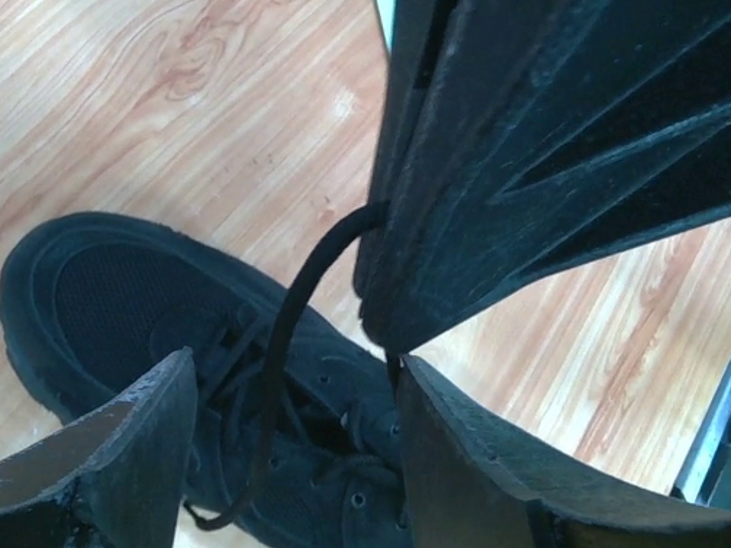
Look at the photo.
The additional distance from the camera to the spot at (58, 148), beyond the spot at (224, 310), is 55mm.
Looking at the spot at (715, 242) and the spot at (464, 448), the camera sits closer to the spot at (464, 448).
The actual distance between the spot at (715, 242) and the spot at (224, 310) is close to 369mm.
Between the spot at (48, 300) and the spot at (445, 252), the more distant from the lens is the spot at (48, 300).
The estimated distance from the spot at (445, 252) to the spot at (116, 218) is 175mm.
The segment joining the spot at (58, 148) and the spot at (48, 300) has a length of 102mm.
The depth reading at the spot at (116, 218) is 231mm.
